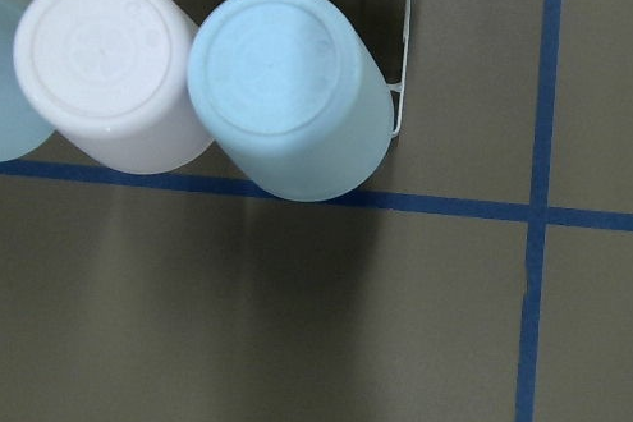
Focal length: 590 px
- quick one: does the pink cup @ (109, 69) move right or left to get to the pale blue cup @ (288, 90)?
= right
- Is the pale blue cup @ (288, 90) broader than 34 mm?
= yes
